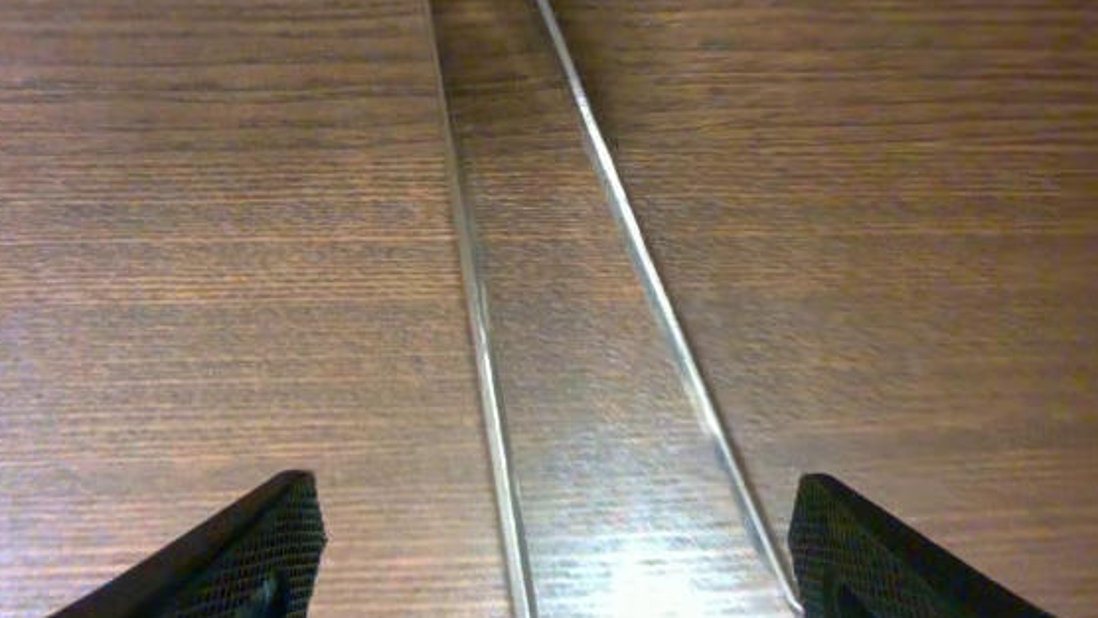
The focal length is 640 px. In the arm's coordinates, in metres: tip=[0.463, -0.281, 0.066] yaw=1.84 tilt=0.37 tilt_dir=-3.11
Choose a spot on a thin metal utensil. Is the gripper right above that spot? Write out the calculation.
Thin metal utensil: at (763, 538)
Going straight down, the gripper lands at: (525, 389)
Error right in the picture: about 0.064 m
Error up in the picture: about -0.042 m
Picture right, in the arm's axes = (cos(yaw), sin(yaw)) = (cos(1.84), sin(1.84)) = (-0.266, 0.964)
Picture up, in the arm's axes = (-sin(yaw), cos(yaw)) = (-0.964, -0.266)
Move = error right * picture right + error up * picture up = 0.064 * (-0.266, 0.964) + (-0.042) * (-0.964, -0.266) = (0.023, 0.073) m
New position = tip + move = (0.463, -0.281) + (0.023, 0.073) = (0.486, -0.208) m
Length of the move = sqrt(0.023^2 + 0.073^2) = 0.077 m
Lined up (within 0.02 m)? 0.077 >= 0.02, so no
